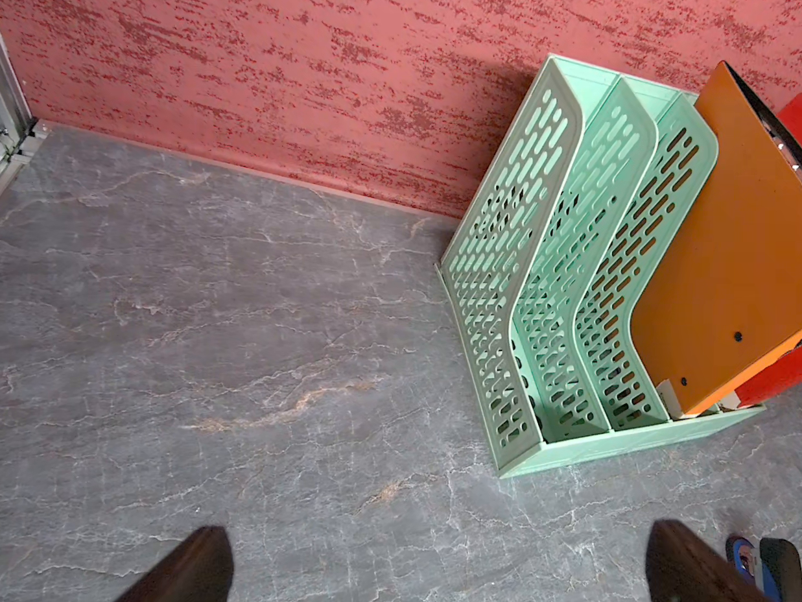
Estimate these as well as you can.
Q: Tell me whether the jaws would still fall short of the orange folder located at (769, 262) once pushed 40 cm along their axis.
A: No
Q: Lateral offset, tool tip to the orange folder located at (769, 262) (centimeters)? Round it. Tell me briefly.
A: Something like 26 cm right.
